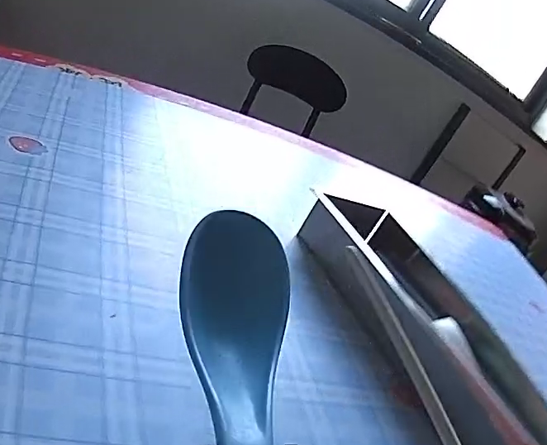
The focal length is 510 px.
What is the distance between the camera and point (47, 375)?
0.614ft

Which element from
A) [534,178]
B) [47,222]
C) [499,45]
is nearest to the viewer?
[47,222]

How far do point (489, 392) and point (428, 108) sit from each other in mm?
1362

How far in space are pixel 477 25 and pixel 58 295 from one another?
1.721 m

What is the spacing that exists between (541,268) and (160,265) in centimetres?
217.8

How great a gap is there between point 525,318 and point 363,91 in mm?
1023

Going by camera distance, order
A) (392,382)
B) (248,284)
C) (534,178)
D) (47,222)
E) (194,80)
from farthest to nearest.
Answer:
(534,178) → (194,80) → (392,382) → (47,222) → (248,284)

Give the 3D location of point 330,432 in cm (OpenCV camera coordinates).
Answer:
(3.0, 10.4, 24.0)

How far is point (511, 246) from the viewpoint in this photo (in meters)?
0.800

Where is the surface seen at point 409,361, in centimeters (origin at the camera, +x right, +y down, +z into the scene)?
(8.7, 8.4, 30.4)

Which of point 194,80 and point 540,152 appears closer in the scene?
point 194,80

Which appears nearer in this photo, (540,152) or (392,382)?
(392,382)

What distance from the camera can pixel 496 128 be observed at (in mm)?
1642

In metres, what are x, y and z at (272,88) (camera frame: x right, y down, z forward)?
(0.000, -0.353, 1.301)

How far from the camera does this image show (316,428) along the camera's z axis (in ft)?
0.777

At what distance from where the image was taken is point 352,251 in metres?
0.354

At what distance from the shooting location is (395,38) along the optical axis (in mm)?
1367

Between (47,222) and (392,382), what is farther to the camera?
(392,382)

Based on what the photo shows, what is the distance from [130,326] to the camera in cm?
23.5

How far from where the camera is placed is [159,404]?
0.204 metres

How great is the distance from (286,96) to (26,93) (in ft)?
3.204

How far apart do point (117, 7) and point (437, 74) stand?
0.929 m

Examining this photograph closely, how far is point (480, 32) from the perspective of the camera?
5.197 ft
